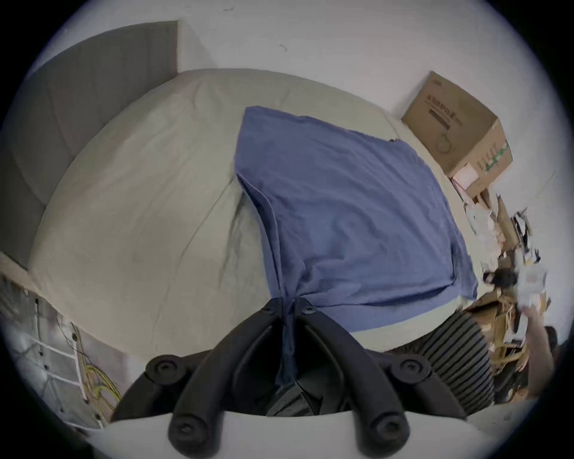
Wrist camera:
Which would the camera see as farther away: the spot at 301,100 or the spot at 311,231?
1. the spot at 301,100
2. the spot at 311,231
1
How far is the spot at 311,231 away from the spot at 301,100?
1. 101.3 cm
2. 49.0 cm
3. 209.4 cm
2
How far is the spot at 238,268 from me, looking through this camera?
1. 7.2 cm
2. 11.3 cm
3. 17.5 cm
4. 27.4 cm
3
